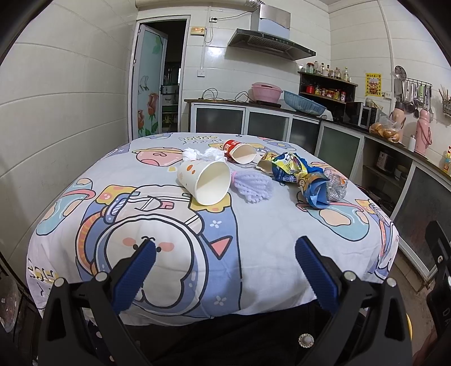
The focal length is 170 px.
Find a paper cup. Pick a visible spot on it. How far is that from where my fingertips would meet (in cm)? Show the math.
Where the fingertips would meet: pixel (225, 236), depth ≈ 13.1 cm
Paper cup: pixel (205, 179), depth ≈ 29.9 cm
Ahead = object depth - fingertip depth = 29.9 - 13.1 = 16.8 cm
Right of the fingertips ≈ -3.4 cm
Down from the fingertips ≈ -5.5 cm
Total distance = sqrt(ahead^2 + right^2 + down^2) = sqrt(16.8^2 + (-3.4)^2 + (-5.5)^2) = 18.0 cm
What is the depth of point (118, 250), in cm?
18.7
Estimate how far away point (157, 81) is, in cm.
204.2
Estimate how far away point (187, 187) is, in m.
0.290
